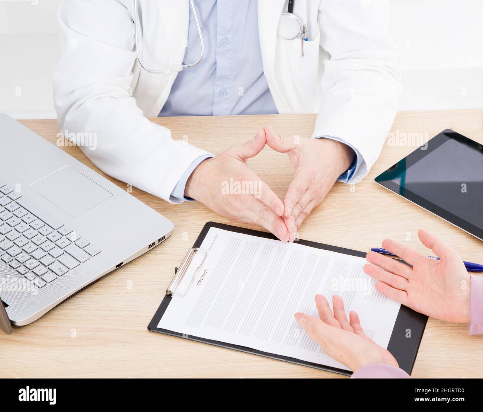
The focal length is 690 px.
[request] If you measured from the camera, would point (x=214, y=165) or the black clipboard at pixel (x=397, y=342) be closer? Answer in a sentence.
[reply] The black clipboard at pixel (x=397, y=342) is closest.
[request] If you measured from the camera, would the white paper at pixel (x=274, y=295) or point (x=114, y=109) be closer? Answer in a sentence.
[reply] The white paper at pixel (x=274, y=295) is closest.
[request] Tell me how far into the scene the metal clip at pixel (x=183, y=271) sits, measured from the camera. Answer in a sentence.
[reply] It's 87.2cm away.
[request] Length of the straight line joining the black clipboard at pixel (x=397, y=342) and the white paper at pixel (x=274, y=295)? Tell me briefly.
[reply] Roughly 15.6cm in a straight line.
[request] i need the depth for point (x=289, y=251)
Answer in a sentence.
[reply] The depth is 90.1cm.
